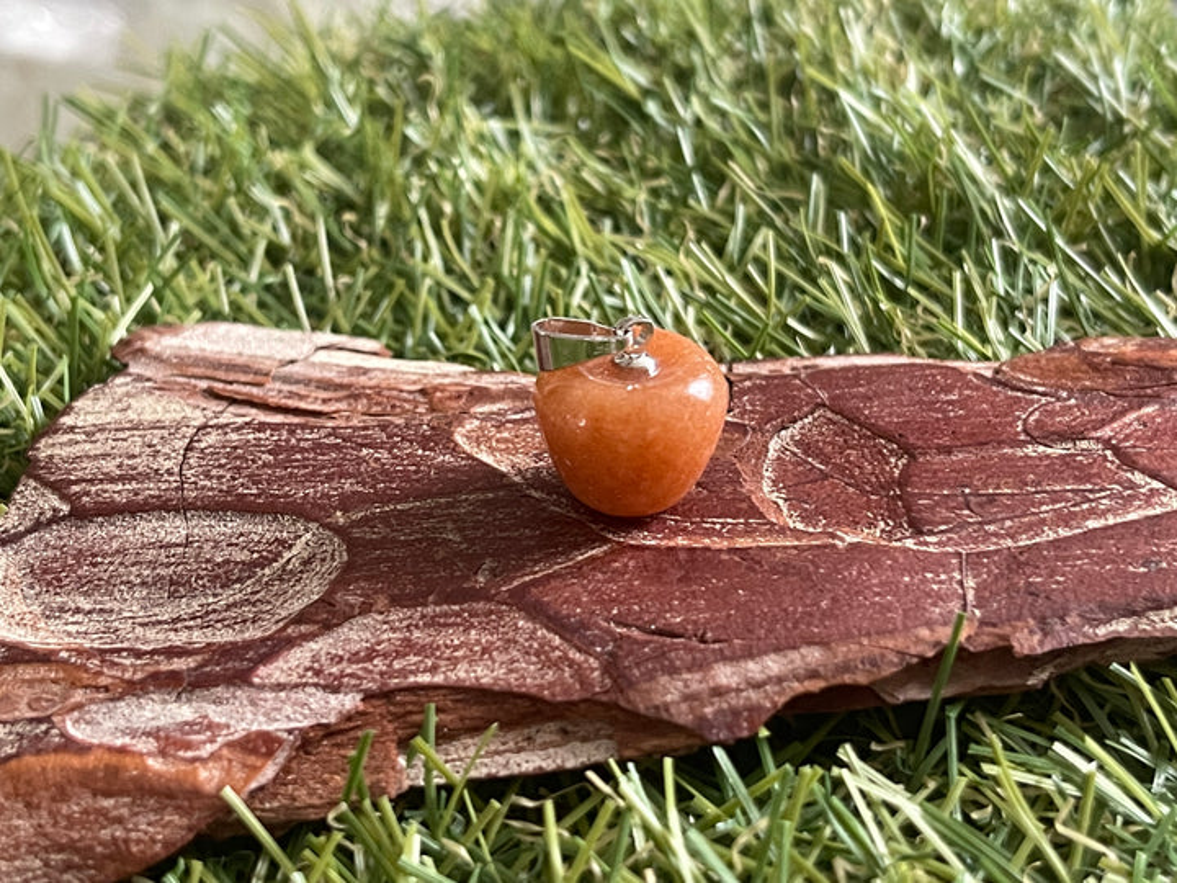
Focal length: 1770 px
Which would the camera see as farther away: the orange stone apple pendant at (626,411) or the point at (214,388)?
I think the point at (214,388).
Which would the camera see as farther away: the point at (1001,308) or the point at (988,412)?
I think the point at (1001,308).
The pendant loop at (590,340) is how far from the camera?
It's 141 millimeters away.
What is the distance between the camera and the point at (208,457)?
I'd say 153 millimeters.
What's the straight distance from the pendant loop at (590,340) over to the orange stone apple pendant at (626,411)?
Roughly 8 millimeters.
